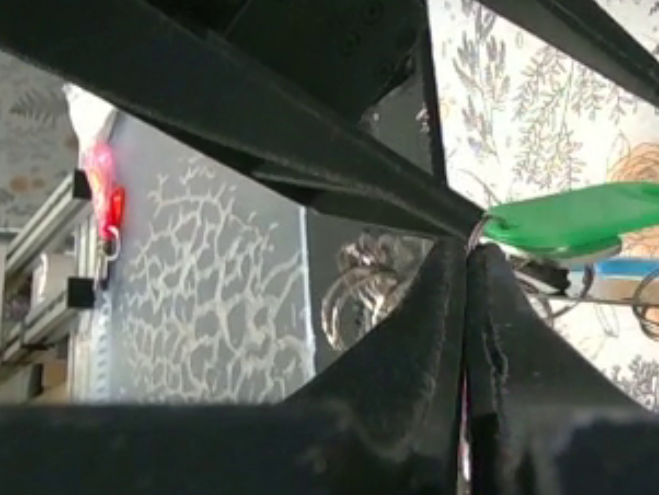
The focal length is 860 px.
How far apart, point to point, are pixel x=456, y=213 and pixel x=270, y=86, in inches? Number only. Answer: 1.7
How much distance separates the camera from pixel x=559, y=388, in inches? Number only. Answer: 3.2
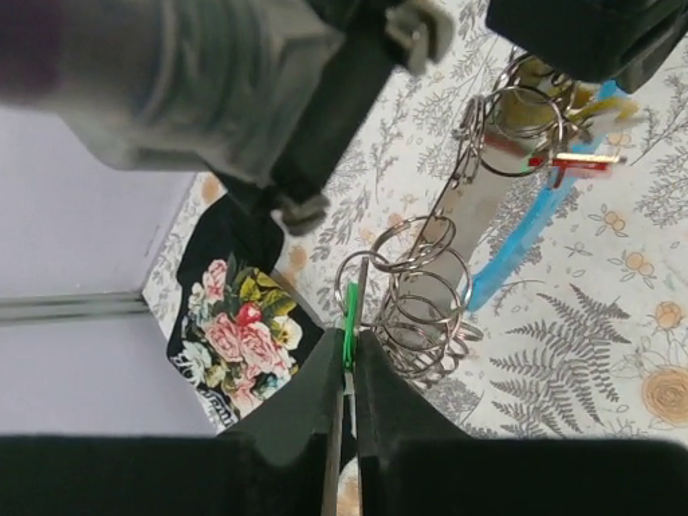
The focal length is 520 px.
How far apart, point to point, are pixel x=15, y=359 and pixel x=130, y=331, in inches? Number only. Answer: 6.8
How much distance separates the camera from pixel x=531, y=268, in inches? Number only. Answer: 16.8
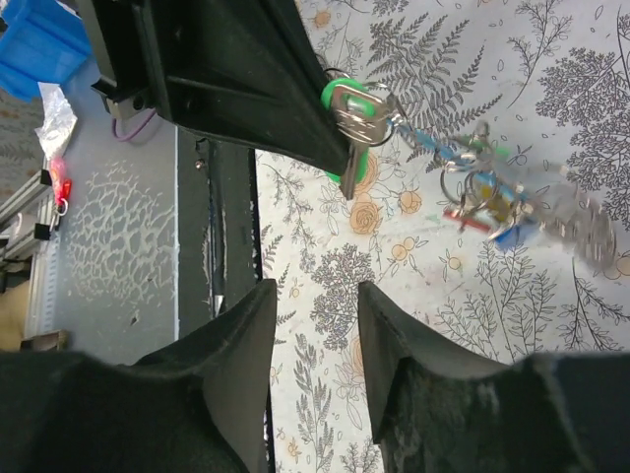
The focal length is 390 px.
How far apart, point to point, are pixel x=70, y=15 and pixel x=42, y=60, in inches? Number only. Answer: 4.1
How much distance separates the camera from pixel x=503, y=47, in inches? Number only. Answer: 10.6
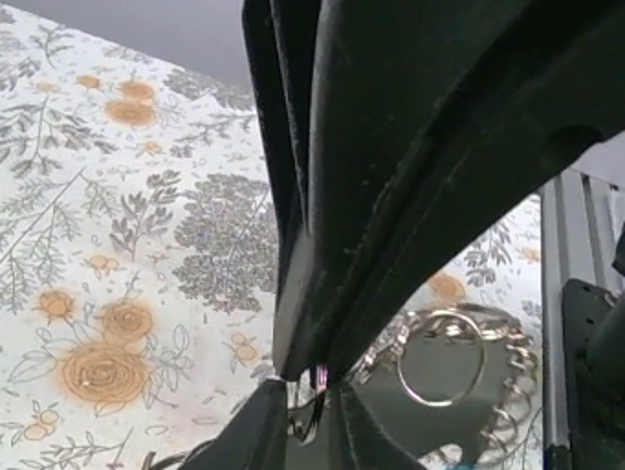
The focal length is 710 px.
How far apart, point to point, are pixel x=44, y=428 and pixel x=506, y=10, in inches? Number only. Answer: 12.1
How much distance separates the camera from pixel x=66, y=439, in inches? Number only. Answer: 12.6
